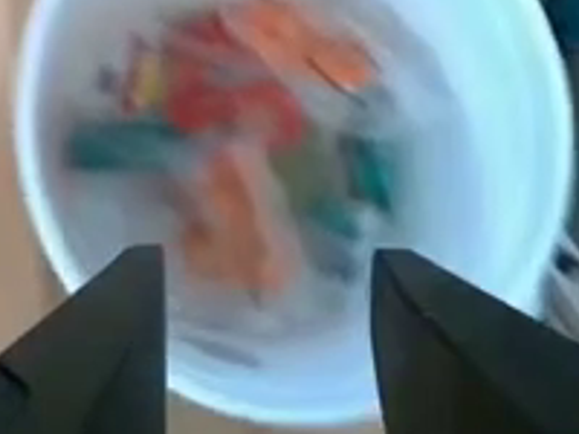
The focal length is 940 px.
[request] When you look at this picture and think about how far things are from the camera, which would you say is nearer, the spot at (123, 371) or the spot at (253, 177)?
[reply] The spot at (123, 371)
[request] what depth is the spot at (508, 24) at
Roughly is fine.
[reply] Approximately 26cm
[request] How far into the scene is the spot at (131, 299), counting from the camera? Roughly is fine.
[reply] Approximately 9cm
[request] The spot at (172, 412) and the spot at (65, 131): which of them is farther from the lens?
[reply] The spot at (172, 412)
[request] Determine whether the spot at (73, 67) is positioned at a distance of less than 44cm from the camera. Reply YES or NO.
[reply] YES
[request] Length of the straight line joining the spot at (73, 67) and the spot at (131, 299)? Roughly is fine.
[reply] Approximately 19cm
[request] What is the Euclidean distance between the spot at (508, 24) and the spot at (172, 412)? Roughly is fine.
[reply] Approximately 18cm
